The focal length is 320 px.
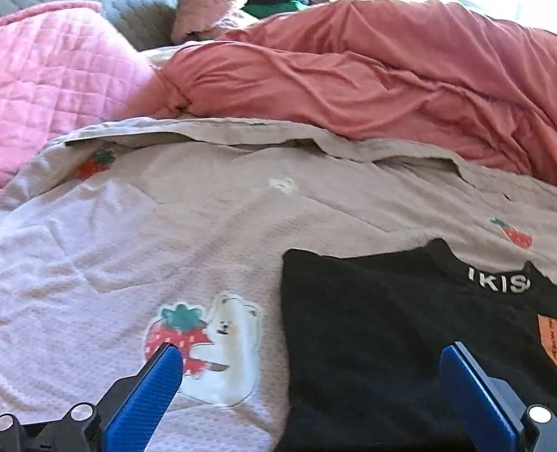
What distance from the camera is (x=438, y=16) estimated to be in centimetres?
43.3

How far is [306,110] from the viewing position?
47.4cm

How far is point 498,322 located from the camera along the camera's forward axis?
0.208 metres

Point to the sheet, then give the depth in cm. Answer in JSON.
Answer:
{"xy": [102, 240], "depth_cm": 27.4}

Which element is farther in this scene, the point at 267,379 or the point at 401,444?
the point at 267,379

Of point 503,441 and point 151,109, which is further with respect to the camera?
point 151,109

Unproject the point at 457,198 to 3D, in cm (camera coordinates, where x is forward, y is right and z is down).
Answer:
(39.9, 25.1, -4.5)

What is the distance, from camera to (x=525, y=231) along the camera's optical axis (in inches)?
13.89

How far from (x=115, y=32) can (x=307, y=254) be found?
64.9 centimetres

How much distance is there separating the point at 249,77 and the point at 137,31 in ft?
1.931

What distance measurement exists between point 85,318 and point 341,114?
0.431m

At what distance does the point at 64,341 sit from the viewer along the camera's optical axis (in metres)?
0.186

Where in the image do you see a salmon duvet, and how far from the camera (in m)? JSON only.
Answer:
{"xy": [413, 85], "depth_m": 0.482}

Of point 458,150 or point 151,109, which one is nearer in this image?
point 458,150

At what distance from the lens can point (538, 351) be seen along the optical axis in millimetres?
179

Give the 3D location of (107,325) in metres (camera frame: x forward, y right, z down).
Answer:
(0.205, -0.130, 0.070)

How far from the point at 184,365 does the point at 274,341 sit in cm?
6.5

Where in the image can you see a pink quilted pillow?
[0,111]

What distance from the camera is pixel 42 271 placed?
233 mm

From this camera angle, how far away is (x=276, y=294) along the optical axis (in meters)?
0.246
